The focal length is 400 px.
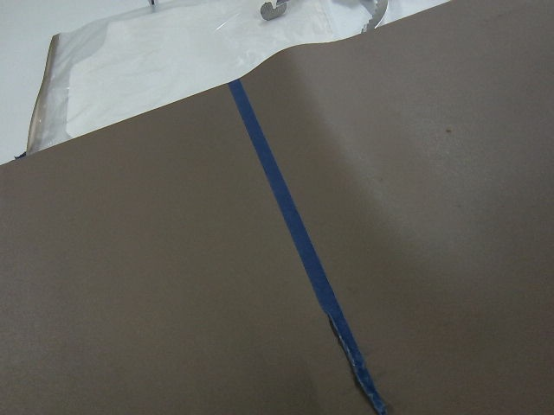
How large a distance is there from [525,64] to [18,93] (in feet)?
1.859

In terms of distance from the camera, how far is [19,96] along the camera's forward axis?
0.518 meters

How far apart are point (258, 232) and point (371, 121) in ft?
0.377

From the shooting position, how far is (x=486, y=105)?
0.925 feet

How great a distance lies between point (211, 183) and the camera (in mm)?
284

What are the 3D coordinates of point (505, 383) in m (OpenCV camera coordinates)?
(0.114, 0.087, 0.201)

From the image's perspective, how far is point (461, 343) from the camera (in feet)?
0.696

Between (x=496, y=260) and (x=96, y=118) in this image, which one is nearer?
(x=496, y=260)

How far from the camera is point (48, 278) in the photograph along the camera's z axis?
0.269m

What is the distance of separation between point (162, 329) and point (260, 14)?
43.4 cm

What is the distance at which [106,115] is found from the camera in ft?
1.541

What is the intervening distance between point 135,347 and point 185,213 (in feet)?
0.296

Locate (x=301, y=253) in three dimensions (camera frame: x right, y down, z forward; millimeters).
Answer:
(15, 27, 249)

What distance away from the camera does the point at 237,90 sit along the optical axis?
0.321m

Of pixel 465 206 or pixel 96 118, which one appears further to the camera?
pixel 96 118

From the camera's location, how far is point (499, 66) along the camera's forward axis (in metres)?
0.297

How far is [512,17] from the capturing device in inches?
12.49

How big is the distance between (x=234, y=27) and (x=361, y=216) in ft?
1.224

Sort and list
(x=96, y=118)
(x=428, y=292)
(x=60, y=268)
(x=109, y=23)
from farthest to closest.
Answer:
1. (x=109, y=23)
2. (x=96, y=118)
3. (x=60, y=268)
4. (x=428, y=292)

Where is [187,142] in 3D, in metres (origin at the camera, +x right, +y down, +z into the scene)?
(-0.068, -0.051, 0.305)

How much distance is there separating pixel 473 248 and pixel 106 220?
0.241m

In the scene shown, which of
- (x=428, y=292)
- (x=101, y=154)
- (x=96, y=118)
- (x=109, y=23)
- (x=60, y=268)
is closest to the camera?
(x=428, y=292)

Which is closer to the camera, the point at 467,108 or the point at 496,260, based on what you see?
the point at 496,260
